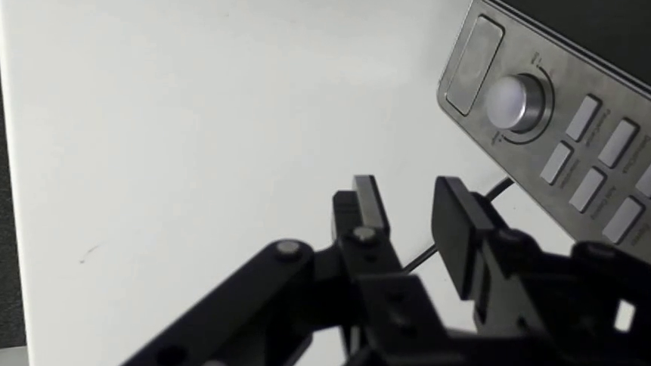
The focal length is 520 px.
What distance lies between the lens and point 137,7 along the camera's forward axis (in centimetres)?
26.9

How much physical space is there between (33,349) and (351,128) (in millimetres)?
300

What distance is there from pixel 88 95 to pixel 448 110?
0.737 ft

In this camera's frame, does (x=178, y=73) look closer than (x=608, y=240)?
No

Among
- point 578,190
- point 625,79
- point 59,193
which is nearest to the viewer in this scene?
point 625,79

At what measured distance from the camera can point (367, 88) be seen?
1.170 feet

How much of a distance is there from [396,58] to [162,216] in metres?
0.197

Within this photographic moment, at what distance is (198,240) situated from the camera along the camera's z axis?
39.0 centimetres

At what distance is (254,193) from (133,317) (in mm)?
147

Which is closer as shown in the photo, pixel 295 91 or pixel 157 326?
pixel 295 91

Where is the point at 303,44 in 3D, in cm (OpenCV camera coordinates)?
(-1.4, -8.7, 31.7)

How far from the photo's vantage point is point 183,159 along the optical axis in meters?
0.340

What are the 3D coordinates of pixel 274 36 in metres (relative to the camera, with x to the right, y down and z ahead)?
(-0.031, -0.089, 0.308)

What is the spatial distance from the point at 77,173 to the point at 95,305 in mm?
126

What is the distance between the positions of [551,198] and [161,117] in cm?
22.7

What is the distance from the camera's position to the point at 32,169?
30.7 centimetres

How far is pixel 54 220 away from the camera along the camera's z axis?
1.100ft

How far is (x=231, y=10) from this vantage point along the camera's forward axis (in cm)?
28.8

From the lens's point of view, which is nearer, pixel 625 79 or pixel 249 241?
pixel 625 79

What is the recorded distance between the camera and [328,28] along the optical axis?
0.316 m

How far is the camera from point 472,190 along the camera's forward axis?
464mm

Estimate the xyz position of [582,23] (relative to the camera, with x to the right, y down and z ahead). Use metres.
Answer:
(0.126, -0.079, 0.254)

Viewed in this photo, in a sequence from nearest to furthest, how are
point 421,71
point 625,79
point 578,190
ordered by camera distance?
point 625,79, point 578,190, point 421,71
